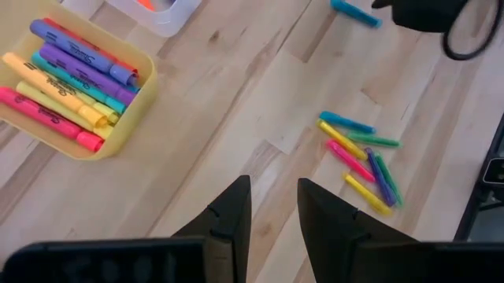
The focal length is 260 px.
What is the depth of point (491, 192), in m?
0.37
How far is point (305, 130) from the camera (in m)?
0.35
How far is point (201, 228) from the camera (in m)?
0.06
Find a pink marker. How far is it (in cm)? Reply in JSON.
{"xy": [335, 148], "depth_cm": 35.0}
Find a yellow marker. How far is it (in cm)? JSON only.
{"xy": [357, 152], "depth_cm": 35.3}
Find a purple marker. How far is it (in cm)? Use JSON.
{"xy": [41, 28], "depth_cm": 27.7}
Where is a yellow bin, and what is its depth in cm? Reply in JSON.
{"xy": [16, 26], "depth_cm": 29.0}
